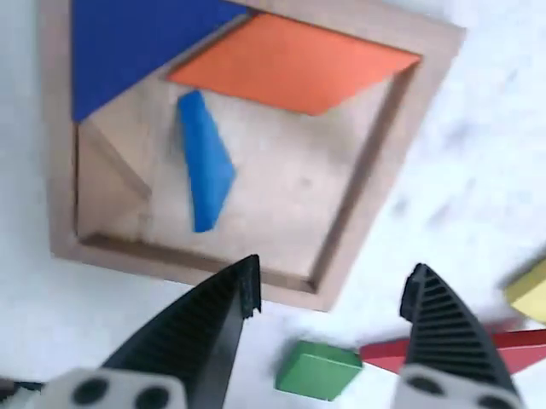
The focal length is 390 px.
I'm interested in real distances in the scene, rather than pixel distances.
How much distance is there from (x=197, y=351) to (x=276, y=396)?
187mm

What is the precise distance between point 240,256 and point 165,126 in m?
0.069

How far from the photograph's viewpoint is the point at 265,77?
12.8 cm

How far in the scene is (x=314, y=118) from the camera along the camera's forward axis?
14.0 cm

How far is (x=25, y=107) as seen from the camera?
0.143 m

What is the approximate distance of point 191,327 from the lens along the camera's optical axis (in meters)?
0.093

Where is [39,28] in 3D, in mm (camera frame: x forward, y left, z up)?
(128, 75, 56)

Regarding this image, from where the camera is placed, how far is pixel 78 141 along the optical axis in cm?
14.7

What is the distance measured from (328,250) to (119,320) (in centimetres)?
11.8

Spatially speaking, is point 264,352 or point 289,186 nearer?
point 289,186

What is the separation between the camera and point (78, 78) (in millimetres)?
131

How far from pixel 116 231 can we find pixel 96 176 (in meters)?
0.028

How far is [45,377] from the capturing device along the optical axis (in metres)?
0.239

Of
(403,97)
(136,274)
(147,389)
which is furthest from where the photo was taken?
(136,274)

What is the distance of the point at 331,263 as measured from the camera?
0.175 m

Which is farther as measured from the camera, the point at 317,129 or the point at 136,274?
the point at 136,274

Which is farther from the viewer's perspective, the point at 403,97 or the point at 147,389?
the point at 403,97

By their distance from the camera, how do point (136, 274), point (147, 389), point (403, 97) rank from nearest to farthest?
point (147, 389)
point (403, 97)
point (136, 274)

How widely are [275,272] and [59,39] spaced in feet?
0.413

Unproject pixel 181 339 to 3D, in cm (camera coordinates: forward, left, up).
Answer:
(8.9, 2.0, -3.2)

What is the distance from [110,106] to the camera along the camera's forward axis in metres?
0.139

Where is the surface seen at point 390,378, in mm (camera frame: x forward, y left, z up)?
(233, -73, -108)

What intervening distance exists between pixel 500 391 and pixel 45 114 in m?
0.159
